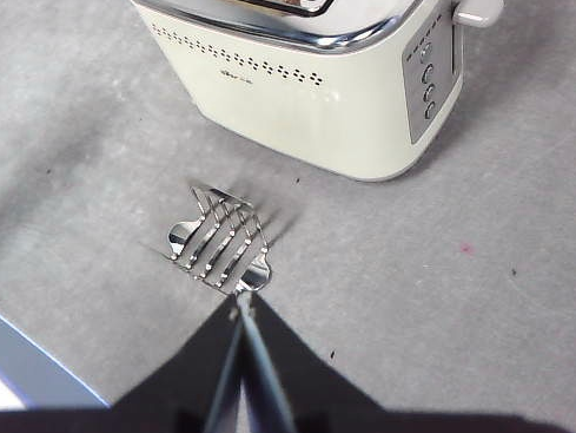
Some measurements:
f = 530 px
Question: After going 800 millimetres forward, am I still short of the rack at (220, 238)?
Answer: No

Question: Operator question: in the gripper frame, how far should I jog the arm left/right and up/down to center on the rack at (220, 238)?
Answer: Left 2.2 centimetres, then down 13.8 centimetres

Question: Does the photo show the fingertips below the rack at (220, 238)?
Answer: Yes

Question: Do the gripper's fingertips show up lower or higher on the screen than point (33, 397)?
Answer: Higher

